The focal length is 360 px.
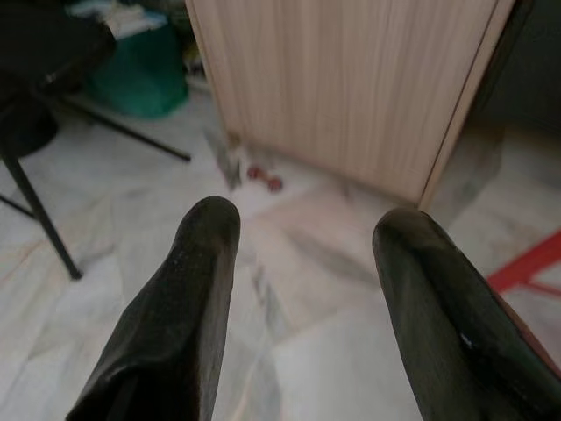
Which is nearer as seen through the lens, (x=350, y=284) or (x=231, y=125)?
(x=350, y=284)

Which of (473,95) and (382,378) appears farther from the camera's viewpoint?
(382,378)

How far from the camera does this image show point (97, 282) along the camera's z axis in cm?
85.7

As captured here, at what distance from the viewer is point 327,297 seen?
794mm

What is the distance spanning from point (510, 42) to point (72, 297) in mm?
1062

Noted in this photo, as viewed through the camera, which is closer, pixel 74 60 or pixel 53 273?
pixel 74 60

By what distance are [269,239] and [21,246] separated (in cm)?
67.1

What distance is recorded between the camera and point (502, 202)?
35.80 inches

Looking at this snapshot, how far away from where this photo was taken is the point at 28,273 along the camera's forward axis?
0.895 m

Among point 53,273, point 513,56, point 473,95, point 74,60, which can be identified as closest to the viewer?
point 473,95

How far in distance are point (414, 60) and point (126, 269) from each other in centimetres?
77.1

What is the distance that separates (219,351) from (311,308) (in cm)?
72.5

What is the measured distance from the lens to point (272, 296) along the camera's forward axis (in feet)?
2.627

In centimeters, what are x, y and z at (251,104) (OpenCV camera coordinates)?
(-8.1, -25.3, 86.9)

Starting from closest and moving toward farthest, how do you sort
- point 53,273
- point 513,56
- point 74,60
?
point 513,56, point 74,60, point 53,273

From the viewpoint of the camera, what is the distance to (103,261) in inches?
34.99

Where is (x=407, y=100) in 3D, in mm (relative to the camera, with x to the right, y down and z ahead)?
(219, -193, 635)

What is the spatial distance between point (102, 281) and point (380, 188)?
2.321 ft

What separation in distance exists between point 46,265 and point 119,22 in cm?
76.4

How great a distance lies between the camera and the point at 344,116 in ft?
2.438

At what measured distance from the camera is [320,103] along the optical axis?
29.53 inches

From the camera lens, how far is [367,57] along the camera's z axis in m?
0.611

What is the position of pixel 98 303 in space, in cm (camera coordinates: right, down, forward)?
(-43.4, 22.1, 82.8)
